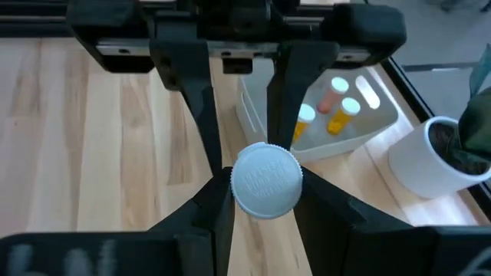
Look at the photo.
The distance from the camera to the yellow bottle at (348, 110) is 13 inches.
The white cap at (266, 177) appears at a camera distance of 3 inches.
The span of the white cap at (266, 177) from edge to edge is 1 inch.
The segment joining the white cap at (266, 177) and the yellow bottle at (348, 110) has a length of 11 inches.
